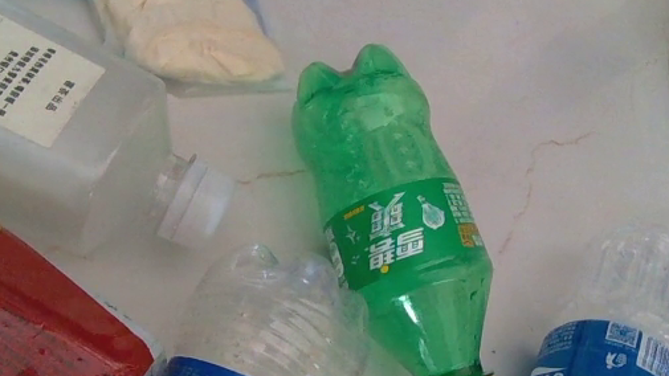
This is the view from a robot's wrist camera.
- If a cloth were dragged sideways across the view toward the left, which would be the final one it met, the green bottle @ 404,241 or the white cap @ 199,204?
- The white cap
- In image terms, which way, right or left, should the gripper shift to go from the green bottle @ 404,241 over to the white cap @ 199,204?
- Left
